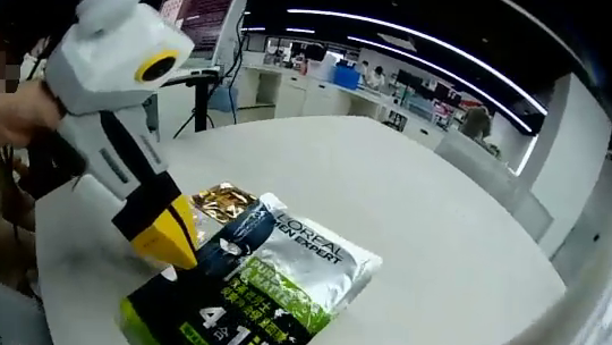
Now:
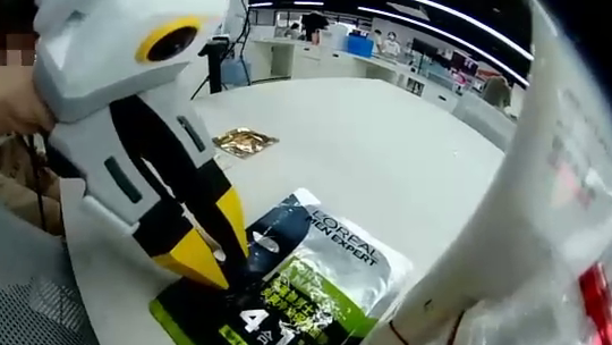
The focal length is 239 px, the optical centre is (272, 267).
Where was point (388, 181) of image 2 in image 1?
[372, 251]
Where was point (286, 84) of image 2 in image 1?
[268, 123]
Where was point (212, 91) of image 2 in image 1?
[197, 129]
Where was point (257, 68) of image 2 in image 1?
[243, 95]
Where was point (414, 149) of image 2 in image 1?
[399, 205]
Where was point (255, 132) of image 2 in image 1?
[237, 189]
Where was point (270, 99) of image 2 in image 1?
[254, 143]
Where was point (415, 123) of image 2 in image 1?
[400, 170]
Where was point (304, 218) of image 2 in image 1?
moved
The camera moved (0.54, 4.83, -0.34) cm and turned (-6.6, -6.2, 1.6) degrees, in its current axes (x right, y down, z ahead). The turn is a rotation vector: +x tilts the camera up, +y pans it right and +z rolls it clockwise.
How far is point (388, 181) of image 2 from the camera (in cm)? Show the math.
In image 1: (372, 251)
Lens distortion: too large to triangulate
Depth by eye: about 23.4 cm
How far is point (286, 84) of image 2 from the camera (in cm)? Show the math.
In image 1: (268, 123)
Lens distortion: too large to triangulate
Depth by eye: about 44.7 cm
